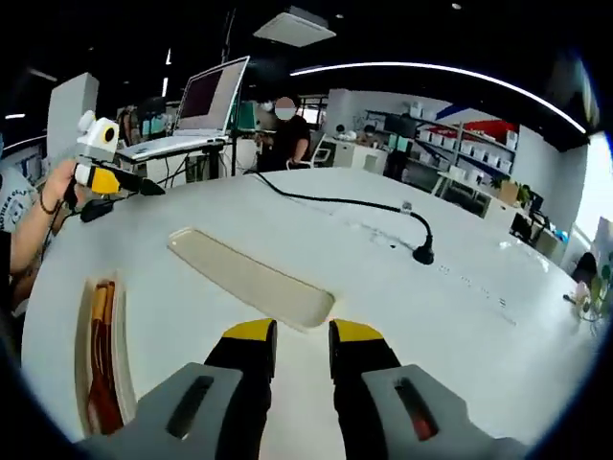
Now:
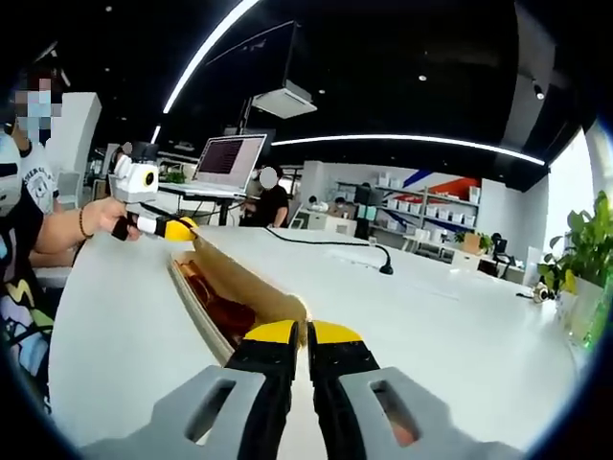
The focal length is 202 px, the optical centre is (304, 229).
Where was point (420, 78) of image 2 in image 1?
[454, 6]
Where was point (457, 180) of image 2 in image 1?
[494, 121]
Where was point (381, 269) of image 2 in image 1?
[416, 253]
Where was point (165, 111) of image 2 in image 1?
[167, 62]
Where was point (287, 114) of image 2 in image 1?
[303, 42]
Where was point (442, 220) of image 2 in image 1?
[476, 160]
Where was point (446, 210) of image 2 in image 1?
[482, 150]
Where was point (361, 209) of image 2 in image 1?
[392, 139]
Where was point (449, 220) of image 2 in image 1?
[484, 161]
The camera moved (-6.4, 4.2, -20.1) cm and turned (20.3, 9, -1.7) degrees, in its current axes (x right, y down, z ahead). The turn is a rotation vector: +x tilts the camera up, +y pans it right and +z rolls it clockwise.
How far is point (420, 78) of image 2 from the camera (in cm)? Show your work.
Same point in image 1: (454, 6)
Lens distortion: too large to triangulate
Depth ≈ 150.4 cm
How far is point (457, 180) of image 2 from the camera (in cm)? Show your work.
Same point in image 1: (494, 121)
Lens distortion: too large to triangulate
Depth ≈ 388.3 cm
